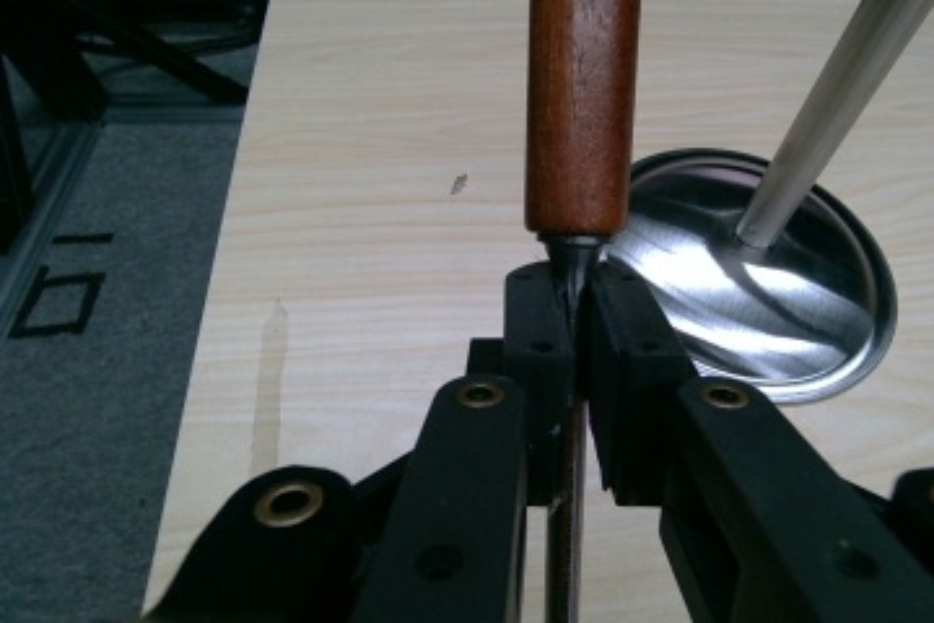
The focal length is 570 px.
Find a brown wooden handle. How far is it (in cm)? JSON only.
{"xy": [582, 45], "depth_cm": 9.0}
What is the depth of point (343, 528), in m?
0.058
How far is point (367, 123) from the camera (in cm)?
30.3
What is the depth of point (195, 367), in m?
0.221
